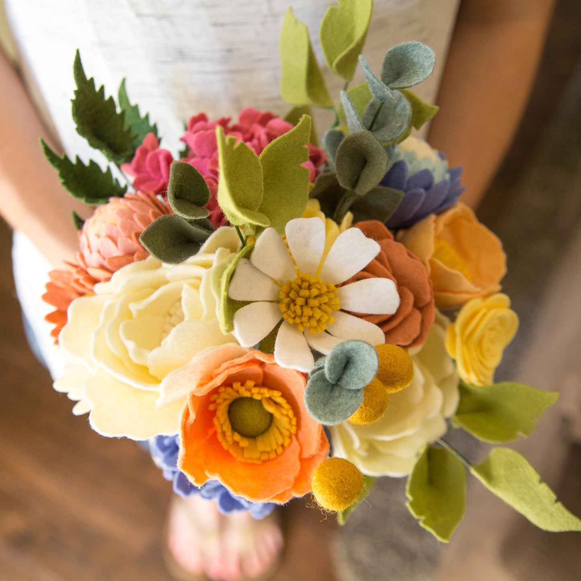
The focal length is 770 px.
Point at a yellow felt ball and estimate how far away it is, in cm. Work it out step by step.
Pixel: (336, 484)
Opposite edges: (330, 510), (342, 458)
Span in pixels = √((342 - 330)² + (510 - 458)²) = 53 px
Real span ≈ 2.2 cm
Depth = focal length · real span / span in pixels = 770 · 2.2 / 53 = 32.0 cm
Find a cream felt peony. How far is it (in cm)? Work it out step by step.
Pixel: (142, 339)
Opposite edges: (90, 421), (222, 228)
Span in pixels = √((222 - 90)² + (421 - 228)²) = 234 px
Real span ≈ 11.2 cm
Depth = focal length · real span / span in pixels = 770 · 11.2 / 234 = 36.9 cm
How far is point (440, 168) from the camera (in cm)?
44.3
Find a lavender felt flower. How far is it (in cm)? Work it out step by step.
Pixel: (208, 489)
Opposite edges: (149, 449), (263, 518)
Span in pixels = √((263 - 149)² + (518 - 449)²) = 133 px
Real span ≈ 8.3 cm
Depth = focal length · real span / span in pixels = 770 · 8.3 / 133 = 48.1 cm
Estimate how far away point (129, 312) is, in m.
0.369
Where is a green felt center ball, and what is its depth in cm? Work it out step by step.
Pixel: (249, 416)
Opposite edges: (229, 405), (267, 428)
Span in pixels = √((267 - 229)² + (428 - 405)²) = 44 px
Real span ≈ 2.2 cm
Depth = focal length · real span / span in pixels = 770 · 2.2 / 44 = 38.5 cm
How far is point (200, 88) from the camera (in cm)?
52.5
